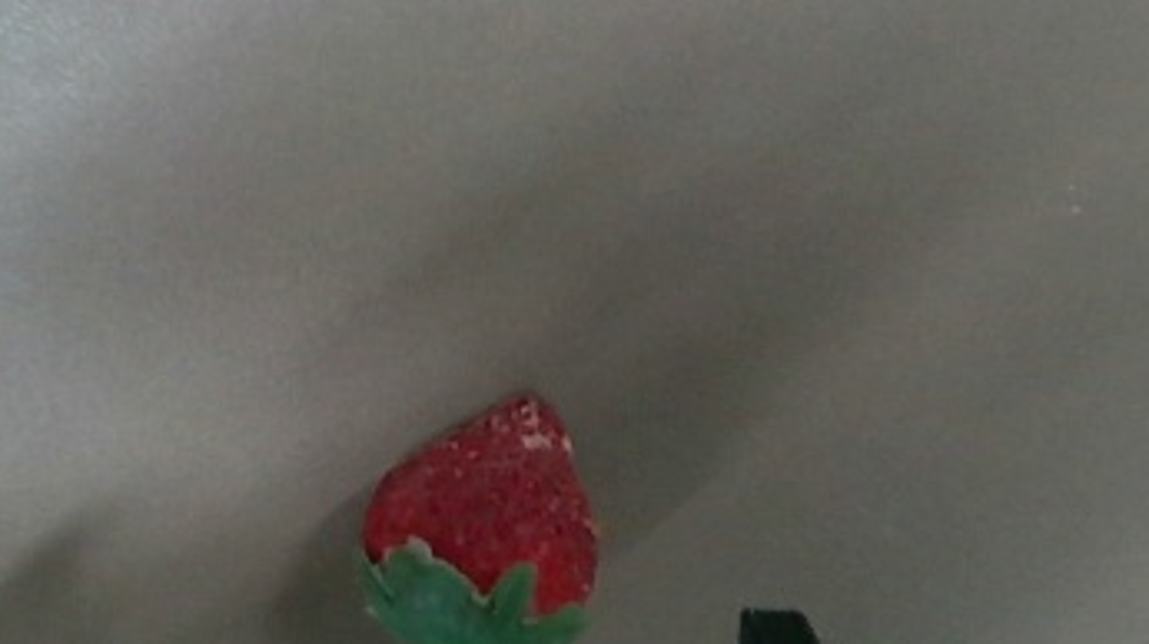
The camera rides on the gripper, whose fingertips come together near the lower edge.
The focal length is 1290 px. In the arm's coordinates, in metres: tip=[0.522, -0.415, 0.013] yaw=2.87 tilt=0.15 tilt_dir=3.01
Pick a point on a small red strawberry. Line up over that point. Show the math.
Small red strawberry: pixel (483, 536)
Spot straight below the gripper: (355, 606)
Gap right in the image ≈ 0.015 m
Gap up in the image ≈ 0.013 m
Image right, in the arm's axes = (cos(yaw), sin(yaw)) = (cos(2.87), sin(2.87)) = (-0.963, 0.268)
Image up, in the arm's axes = (-sin(yaw), cos(yaw)) = (-0.268, -0.963)
Move = gap right · image right + gap up · image up = 0.015 · (-0.963, 0.268) + 0.013 · (-0.268, -0.963) = (-0.018, -0.008) m
Target = tip + move = (0.522, -0.415) + (-0.018, -0.008) = (0.504, -0.423) m
Distance to move = √((-0.018)² + (-0.008)²) = 0.01970 m
Already lined up (within 0.02 m)? 0.01970 < 0.02, so yes
